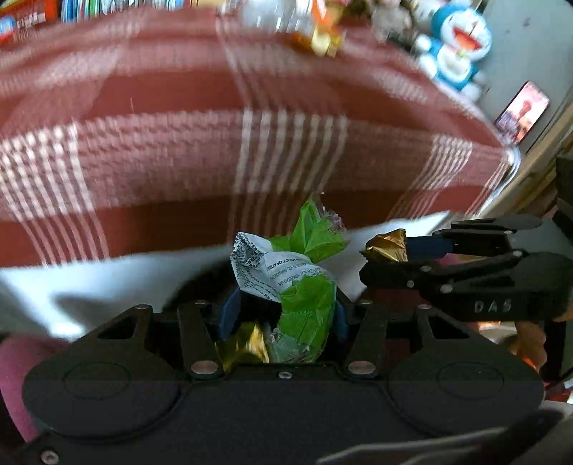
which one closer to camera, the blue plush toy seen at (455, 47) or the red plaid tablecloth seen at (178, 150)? The red plaid tablecloth
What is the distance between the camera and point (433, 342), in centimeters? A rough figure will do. Approximately 6 centimeters
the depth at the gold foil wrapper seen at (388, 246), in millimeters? Approximately 183 millimeters
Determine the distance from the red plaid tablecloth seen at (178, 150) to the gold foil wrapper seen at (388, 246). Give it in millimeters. Approximately 164 millimeters
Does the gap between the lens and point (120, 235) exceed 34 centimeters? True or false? False
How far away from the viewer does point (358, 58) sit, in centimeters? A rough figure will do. Approximately 35 centimeters
